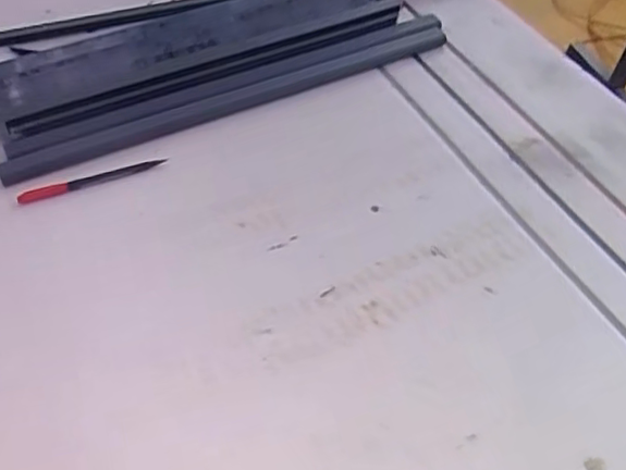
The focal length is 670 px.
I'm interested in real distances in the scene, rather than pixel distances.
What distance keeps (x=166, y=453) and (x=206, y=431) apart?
3.6 centimetres

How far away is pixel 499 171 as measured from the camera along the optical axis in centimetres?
73.8

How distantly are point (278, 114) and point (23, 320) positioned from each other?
370mm

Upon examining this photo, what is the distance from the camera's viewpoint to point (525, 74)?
85.1 cm

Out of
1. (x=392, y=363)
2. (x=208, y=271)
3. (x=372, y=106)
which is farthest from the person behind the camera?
(x=372, y=106)

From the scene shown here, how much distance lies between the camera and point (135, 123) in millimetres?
746

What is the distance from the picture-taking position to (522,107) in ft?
2.656

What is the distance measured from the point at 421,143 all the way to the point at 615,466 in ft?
1.259

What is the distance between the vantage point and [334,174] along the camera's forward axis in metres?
0.719

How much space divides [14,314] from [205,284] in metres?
0.174

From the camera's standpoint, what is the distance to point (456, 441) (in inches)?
20.84

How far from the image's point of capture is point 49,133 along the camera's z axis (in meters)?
0.719

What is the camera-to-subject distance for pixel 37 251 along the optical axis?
0.639m

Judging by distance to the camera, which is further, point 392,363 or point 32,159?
point 32,159

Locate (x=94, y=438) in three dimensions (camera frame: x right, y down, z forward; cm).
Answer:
(-17.7, 16.5, 52.3)

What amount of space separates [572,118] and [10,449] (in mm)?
671

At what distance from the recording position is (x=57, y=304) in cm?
60.0

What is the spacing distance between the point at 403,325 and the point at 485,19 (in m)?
0.542

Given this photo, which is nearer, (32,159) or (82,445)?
(82,445)

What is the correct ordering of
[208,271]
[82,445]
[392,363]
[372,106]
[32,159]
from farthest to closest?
[372,106]
[32,159]
[208,271]
[392,363]
[82,445]

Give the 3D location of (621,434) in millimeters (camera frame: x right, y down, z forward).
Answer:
(242, 158, 536)

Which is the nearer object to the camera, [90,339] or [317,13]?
[90,339]

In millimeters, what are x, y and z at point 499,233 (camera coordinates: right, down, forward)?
(181, -1, 664)
